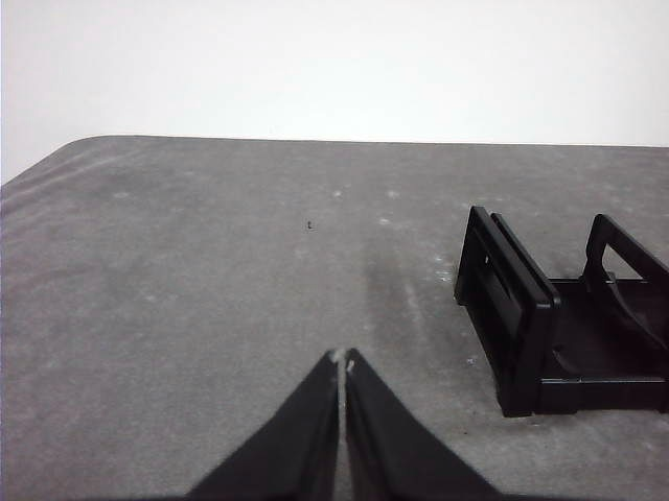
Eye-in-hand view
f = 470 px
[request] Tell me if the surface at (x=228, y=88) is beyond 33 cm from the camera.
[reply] yes
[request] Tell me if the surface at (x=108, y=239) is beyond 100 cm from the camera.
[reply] no
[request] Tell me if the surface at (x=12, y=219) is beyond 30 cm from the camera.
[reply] yes
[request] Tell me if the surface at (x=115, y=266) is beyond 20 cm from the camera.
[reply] yes
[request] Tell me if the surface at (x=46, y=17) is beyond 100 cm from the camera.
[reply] no
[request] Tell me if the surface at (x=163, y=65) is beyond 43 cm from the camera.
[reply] yes
